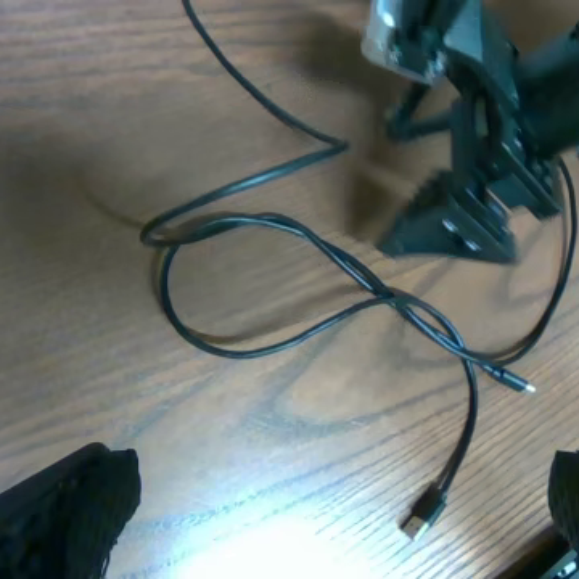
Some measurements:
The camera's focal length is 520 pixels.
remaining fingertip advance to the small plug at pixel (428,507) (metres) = 0.166
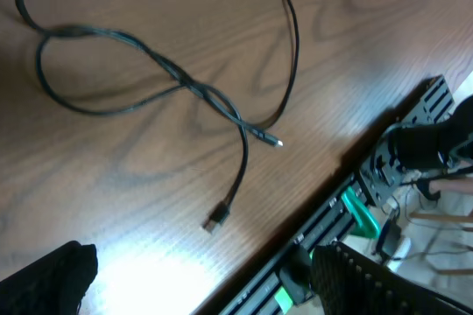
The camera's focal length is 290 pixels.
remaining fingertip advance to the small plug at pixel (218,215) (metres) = 0.178
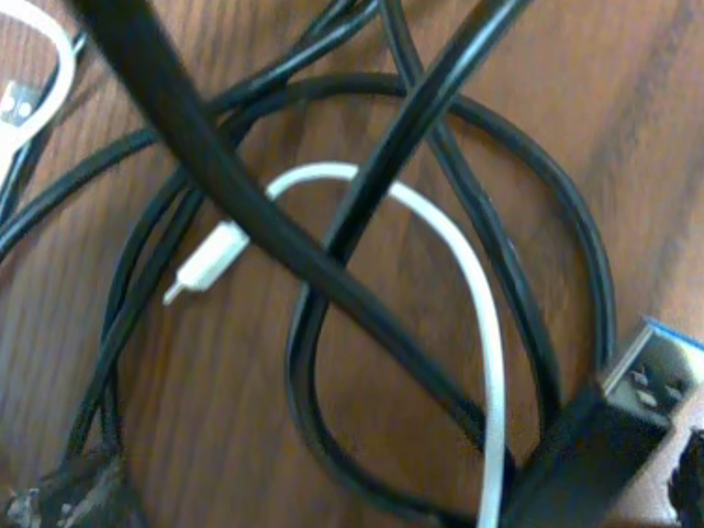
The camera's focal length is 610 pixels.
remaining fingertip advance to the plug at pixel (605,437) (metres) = 0.009
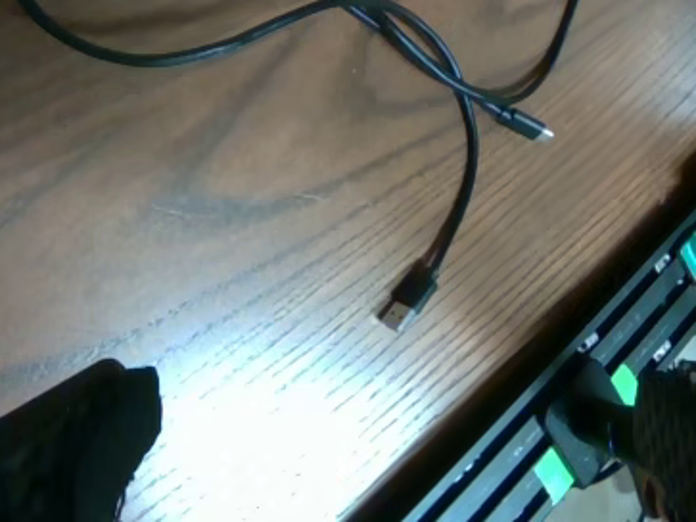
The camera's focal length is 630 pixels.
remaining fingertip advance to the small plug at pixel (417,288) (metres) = 0.179
